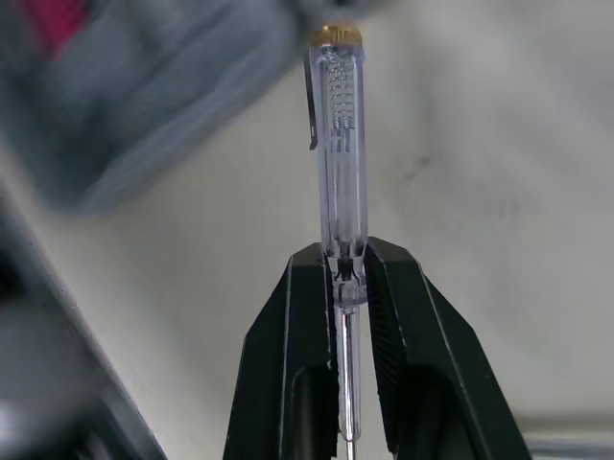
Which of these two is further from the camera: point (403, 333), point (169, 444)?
In this photo, of point (403, 333) and point (169, 444), the more distant one is point (169, 444).
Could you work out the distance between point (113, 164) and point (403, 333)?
The distance from point (113, 164) to point (403, 333) is 14 centimetres.
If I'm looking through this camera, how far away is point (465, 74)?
The distance between the camera and point (465, 74) comes out to 14 centimetres.
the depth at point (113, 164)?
Judging by eye, point (113, 164) is 15 centimetres from the camera.
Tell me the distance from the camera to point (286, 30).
Relative to the camera, point (286, 30) sits at a depth of 14 centimetres.
